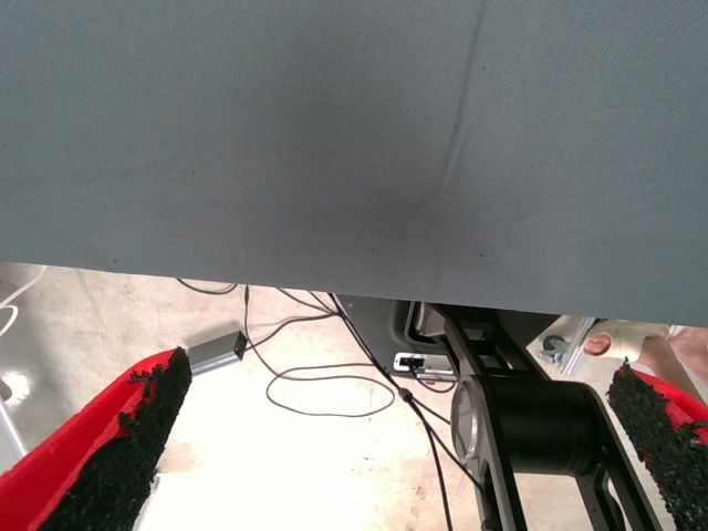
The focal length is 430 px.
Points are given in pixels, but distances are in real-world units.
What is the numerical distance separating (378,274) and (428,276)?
2.9 cm

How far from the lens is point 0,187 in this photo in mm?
218

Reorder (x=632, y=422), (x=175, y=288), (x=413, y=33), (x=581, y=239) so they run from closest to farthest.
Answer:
(x=632, y=422)
(x=413, y=33)
(x=581, y=239)
(x=175, y=288)

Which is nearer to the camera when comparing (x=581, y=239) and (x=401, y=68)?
(x=401, y=68)

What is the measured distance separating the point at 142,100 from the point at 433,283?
0.574 ft

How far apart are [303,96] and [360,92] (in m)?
0.026

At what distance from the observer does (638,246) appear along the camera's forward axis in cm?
24.2

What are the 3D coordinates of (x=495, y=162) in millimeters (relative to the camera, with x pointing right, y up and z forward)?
(66, 54, 213)

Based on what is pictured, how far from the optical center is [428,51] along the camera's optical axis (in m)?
0.186

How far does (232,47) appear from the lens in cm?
18.3

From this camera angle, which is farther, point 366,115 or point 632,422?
point 366,115

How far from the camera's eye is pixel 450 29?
0.595 feet

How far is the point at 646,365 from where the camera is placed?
1.190 metres

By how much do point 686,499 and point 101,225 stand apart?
0.845 ft

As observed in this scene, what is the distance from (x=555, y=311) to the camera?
0.265m

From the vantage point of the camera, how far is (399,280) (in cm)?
25.1

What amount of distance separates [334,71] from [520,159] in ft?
0.326

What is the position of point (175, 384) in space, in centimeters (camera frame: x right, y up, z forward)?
(-3.8, -2.3, 8.7)

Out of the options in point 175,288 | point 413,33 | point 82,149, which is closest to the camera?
point 413,33

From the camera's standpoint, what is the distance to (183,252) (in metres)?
0.239

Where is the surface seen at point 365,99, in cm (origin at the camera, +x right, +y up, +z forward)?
(0.2, 7.8, 19.6)

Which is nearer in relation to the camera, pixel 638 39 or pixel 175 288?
pixel 638 39
